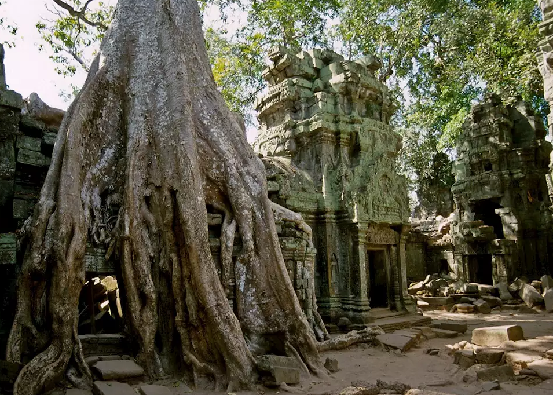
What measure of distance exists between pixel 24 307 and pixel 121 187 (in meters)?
1.78

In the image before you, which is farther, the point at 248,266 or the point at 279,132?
the point at 279,132

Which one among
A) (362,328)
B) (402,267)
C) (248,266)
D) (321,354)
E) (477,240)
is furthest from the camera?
(477,240)

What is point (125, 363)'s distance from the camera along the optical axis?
455 cm

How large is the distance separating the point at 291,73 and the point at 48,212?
6.88 meters

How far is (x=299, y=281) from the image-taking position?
6512 mm

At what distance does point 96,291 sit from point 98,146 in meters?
3.04

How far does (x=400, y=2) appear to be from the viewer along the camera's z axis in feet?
48.9

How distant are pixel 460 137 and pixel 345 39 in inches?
228

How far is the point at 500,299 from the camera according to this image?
12.2 meters

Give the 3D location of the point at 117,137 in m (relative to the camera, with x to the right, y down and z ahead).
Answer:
(-2.12, -0.80, 5.85)

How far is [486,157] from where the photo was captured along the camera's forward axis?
15.2 meters

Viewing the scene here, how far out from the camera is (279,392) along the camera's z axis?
172 inches

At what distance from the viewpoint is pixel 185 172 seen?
5.12m

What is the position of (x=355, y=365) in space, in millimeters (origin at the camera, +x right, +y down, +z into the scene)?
(1064, 2255, 5884)

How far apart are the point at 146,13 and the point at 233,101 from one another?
8.45m

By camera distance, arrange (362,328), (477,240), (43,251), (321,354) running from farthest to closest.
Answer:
(477,240), (362,328), (321,354), (43,251)

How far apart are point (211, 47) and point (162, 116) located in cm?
1050

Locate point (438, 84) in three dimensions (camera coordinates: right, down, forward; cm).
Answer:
(628, -440, 1699)

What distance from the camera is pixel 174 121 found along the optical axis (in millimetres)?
5450

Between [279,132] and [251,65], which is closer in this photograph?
[279,132]

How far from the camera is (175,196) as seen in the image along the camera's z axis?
5131 millimetres

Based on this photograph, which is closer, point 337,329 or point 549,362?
point 549,362
